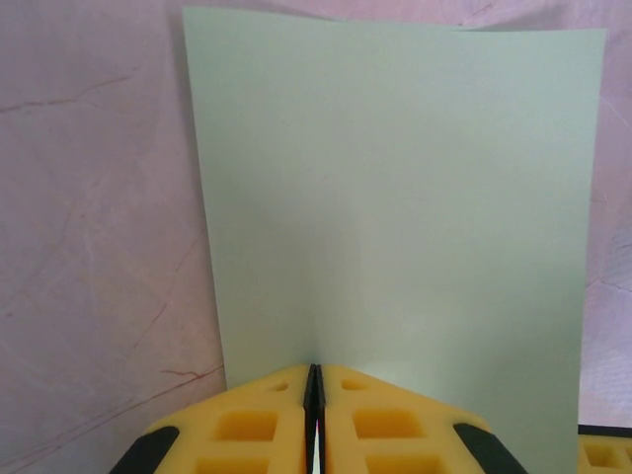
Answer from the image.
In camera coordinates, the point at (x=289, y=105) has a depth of sixty-eight millimetres.
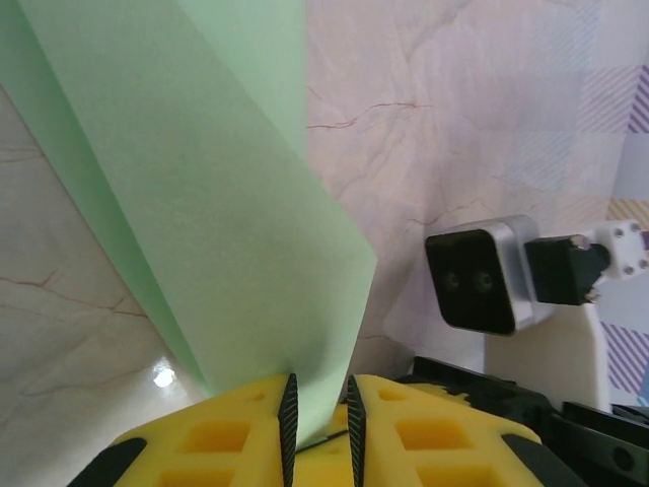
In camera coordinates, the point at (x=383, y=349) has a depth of one hundred seventy-one millimetres.
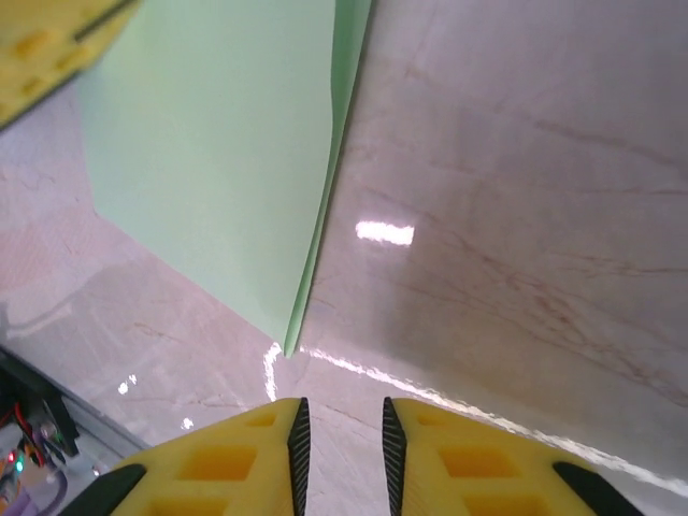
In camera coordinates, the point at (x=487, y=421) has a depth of ninety-five millimetres.
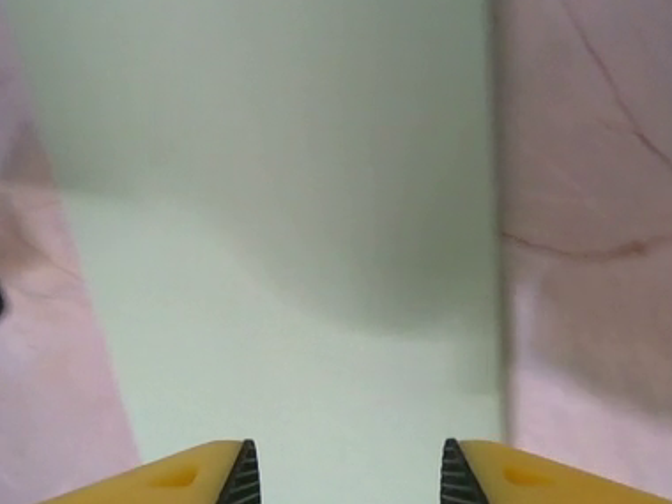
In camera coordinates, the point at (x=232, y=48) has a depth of one hundred six millimetres.
